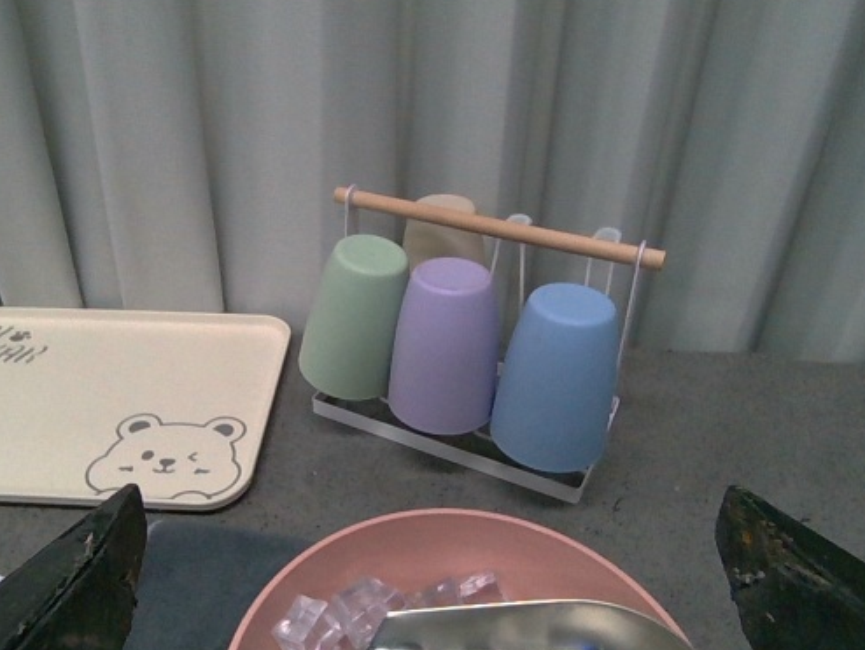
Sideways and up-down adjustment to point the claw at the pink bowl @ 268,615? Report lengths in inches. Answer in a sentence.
The lateral and vertical move bringing the gripper in line with the pink bowl @ 268,615 is 2.0 inches to the left and 7.6 inches down.

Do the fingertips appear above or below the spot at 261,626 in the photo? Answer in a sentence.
The fingertips appear above the spot at 261,626 in the photo.

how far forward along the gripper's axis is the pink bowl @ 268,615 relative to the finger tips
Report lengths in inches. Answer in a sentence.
Ignoring sideways offset, the pink bowl @ 268,615 is ahead of the fingertips along the approach axis by 5.3 inches.

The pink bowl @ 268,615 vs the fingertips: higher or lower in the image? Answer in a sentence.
The pink bowl @ 268,615 is lower in the image.

